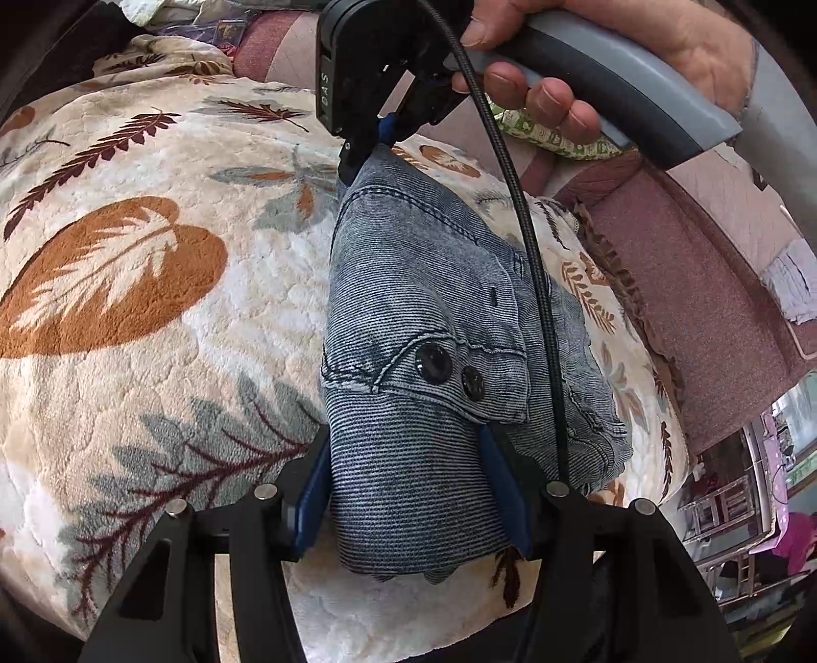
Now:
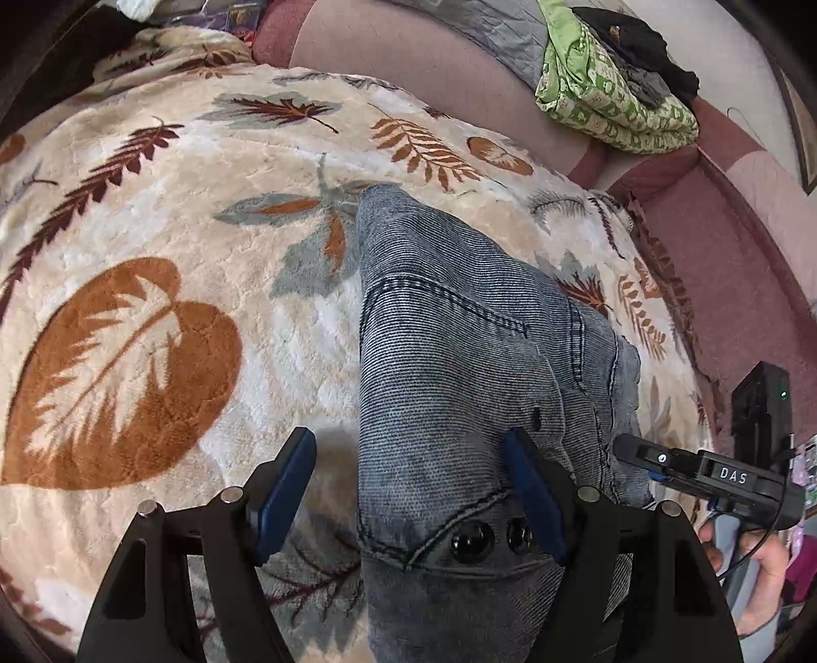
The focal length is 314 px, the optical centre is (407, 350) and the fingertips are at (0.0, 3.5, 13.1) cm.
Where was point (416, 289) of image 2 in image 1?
[379, 193]
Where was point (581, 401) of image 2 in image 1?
[530, 303]
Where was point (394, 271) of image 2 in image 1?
[362, 186]
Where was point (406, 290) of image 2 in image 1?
[370, 195]
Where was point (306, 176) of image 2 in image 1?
[283, 158]
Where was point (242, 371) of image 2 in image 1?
[226, 271]
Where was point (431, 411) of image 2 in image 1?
[390, 263]
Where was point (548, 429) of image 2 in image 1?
[504, 307]
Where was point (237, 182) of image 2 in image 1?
[227, 156]
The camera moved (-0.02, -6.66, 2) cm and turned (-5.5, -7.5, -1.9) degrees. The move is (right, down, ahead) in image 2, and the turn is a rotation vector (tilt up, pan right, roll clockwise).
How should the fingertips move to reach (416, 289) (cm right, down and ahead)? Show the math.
Match in image 1: (379, 193)
Lens distortion: too large to triangulate
Depth ≈ 12.2 cm
Right of the camera = (x - centre x) × depth / focal length = (416 - 407) × 12.2 / 314 = 0.3 cm
Down from the camera = (y - centre y) × depth / focal length = (289 - 350) × 12.2 / 314 = -2.4 cm
Offset = (right, down, depth) - fingertips = (0.3, -2.4, 12.2) - (0.0, 3.5, 13.1) = (0.3, -5.9, -0.9) cm
Between the fingers? no
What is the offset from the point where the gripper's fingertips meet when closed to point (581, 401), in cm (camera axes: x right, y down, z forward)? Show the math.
Match in image 1: (530, 303)
Lens distortion: noticeable, but triangulation still works here
With the camera's turn undone = (530, 303) rotated by (5.5, 7.5, 1.9) degrees = (586, 273)
Parallax in y = 273 - 401 = -128 px
Pixels from centre = 273 - 350 = -77 px
Depth = (focal length × move down - pixels from centre × move ahead) / parallax = (314 × (-6.66) - (-77) × 2) / (-128) = (-2091.24 - (-154)) / (-128) = -1937.24 / (-128) = 15.1 cm
Right of the camera ≈ 9.5 cm
Down from the camera ≈ 2.8 cm
Offset = (right, down, depth) - fingertips = (9.5, 2.8, 15.1) - (0.0, 3.5, 13.1) = (9.5, -0.7, 2.0) cm
Between the fingers? no
